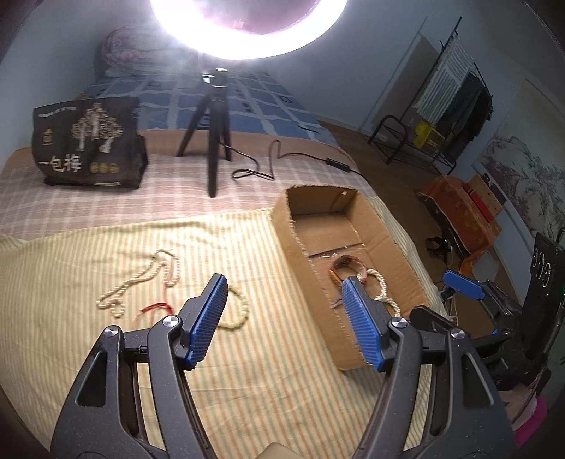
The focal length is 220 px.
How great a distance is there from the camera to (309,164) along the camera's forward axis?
50.6 cm

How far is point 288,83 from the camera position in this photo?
144.6 cm

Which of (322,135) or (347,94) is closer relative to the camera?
(322,135)

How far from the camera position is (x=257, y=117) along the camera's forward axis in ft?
2.102

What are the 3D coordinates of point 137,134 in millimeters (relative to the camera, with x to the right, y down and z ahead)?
(-207, -125, 241)

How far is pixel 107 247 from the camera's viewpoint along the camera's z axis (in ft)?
0.705

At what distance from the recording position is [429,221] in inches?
53.17

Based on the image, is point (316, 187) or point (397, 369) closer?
point (397, 369)

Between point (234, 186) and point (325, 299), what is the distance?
0.811ft

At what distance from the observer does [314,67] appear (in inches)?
54.30

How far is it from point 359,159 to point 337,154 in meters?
1.049

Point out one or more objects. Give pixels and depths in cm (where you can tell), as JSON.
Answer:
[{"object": "red cord pendant", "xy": [155, 307]}, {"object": "black printed bag", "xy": [89, 144]}, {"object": "bead necklace", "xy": [141, 279]}, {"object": "black tripod", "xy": [215, 148], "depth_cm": 31.6}, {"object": "box", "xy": [353, 219], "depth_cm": 39.7}, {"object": "pale bead bracelet", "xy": [237, 311]}]

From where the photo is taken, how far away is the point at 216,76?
9.82 inches

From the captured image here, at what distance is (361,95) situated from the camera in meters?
1.683

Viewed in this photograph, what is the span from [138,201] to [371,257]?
15.71 inches

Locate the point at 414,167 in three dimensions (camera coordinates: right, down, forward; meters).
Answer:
(1.465, -0.614, 2.048)

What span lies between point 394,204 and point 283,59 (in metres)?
1.298

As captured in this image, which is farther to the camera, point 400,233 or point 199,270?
point 400,233
